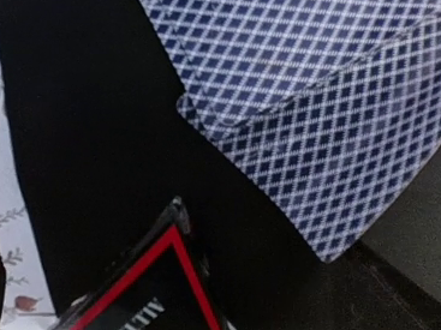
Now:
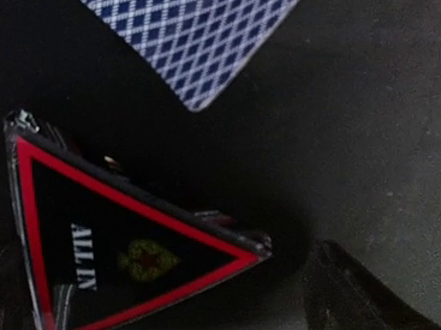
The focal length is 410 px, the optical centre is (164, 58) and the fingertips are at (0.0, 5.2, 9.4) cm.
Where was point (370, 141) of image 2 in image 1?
[439, 259]
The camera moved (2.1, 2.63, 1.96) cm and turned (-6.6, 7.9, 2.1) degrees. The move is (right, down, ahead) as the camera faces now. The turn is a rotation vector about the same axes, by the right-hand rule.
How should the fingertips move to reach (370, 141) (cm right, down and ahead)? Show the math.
In image 1: (439, 259)
Lens distortion: too large to triangulate
Depth ≈ 9.2 cm
Right of the camera ≈ 5.2 cm
Down from the camera ≈ 2.1 cm
From the fingertips = (right, down, depth) − fingertips = (5.2, 2.1, 9.2) − (0.0, 5.2, 9.4) = (5.2, -3.1, -0.2) cm
If I closed now, would that point be between the fingertips? no
